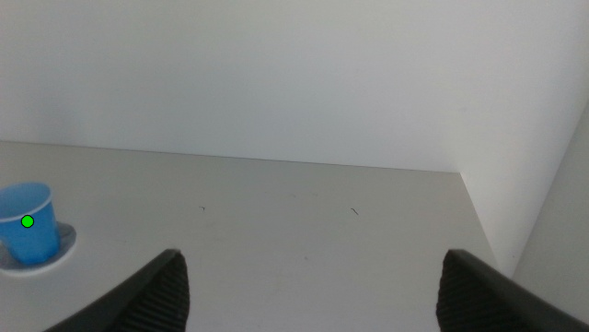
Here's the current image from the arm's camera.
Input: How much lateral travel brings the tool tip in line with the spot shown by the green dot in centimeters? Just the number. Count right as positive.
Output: -28.5
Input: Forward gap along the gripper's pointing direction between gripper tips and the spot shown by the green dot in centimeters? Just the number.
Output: 28.5
